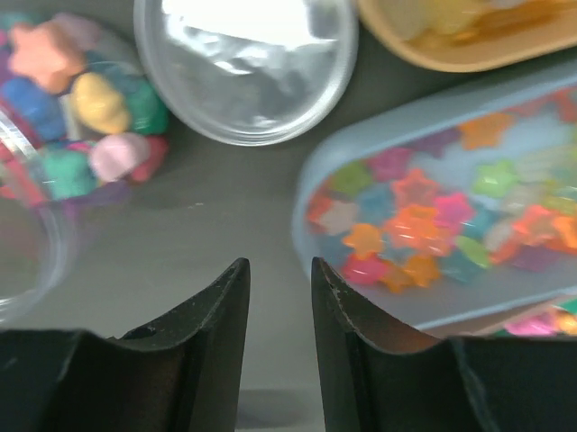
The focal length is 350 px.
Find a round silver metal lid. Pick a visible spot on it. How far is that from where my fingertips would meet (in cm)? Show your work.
Where the fingertips would meet: pixel (279, 266), depth ≈ 14.9 cm
Round silver metal lid: pixel (251, 72), depth ≈ 15.8 cm
Ahead = object depth - fingertip depth = 15.8 - 14.9 = 0.9 cm
Right of the fingertips ≈ -1.3 cm
Down from the fingertips ≈ -8.6 cm
Distance = √(ahead² + right² + down²) = √(0.9² + (-1.3)² + (-8.6)²) = 8.7 cm
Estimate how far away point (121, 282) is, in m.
0.231
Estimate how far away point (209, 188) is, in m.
0.191
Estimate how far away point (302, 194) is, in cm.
14.8
